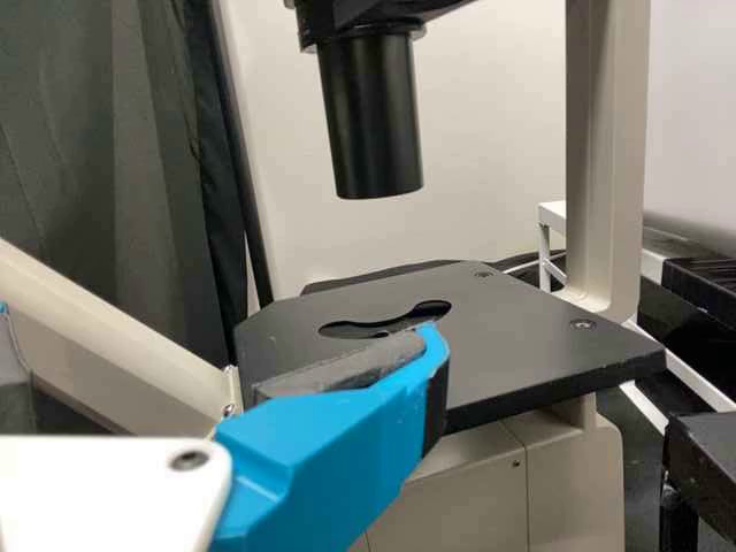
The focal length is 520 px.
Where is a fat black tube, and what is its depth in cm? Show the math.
Location: (366, 68)
Endpoints: (362, 32), (384, 195)
Apparent span = √((384 - 362)² + (195 - 32)²) = 164 px
Actual span ≈ 7.2 cm
Distance from the camera = focal length · actual span / apparent span = 520 · 7.2 / 164 = 22.8 cm
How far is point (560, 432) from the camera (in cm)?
27.6
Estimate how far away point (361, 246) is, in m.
1.001
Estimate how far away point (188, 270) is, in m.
0.907
